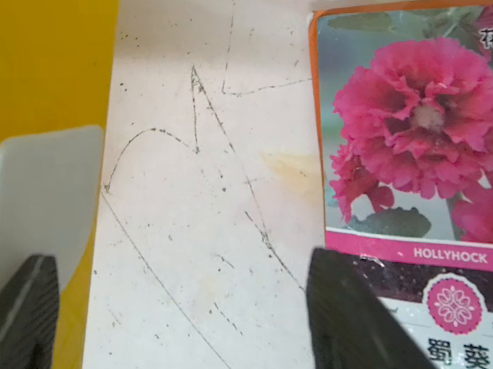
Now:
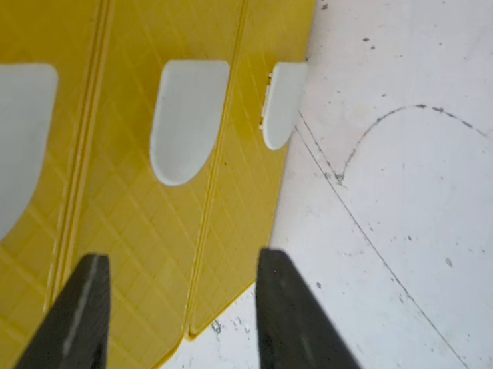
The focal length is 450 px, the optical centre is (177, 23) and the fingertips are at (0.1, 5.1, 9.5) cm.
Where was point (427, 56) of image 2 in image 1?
[156, 94]
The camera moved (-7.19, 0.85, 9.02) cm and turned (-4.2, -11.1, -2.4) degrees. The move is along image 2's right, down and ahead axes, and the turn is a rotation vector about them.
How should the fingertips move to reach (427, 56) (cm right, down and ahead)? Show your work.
Match in image 1: (156, 94)
Lens distortion: small
Without the rotation = (156, 94) rotated by (4.2, 11.1, 2.4) degrees = (241, 62)
Parallax in x = 241 - 427 = -186 px
Pixels from centre = 241 - 177 = 64 px
Depth = (focal length * move right - pixels from centre * move ahead) / parallax = (450 * (-7.19) - 64 * 9.02) / (-186) = (-3235.5 - 577.28) / (-186) = -3812.78 / (-186) = 20.5 cm
Right of the camera ~ 11.5 cm
Down from the camera ~ 1.4 cm
From the fingertips = (right, down, depth) - fingertips = (11.5, 1.4, 20.5) - (0.1, 5.1, 9.5) = (11.4, -3.7, 11.0) cm
Between the fingers? no
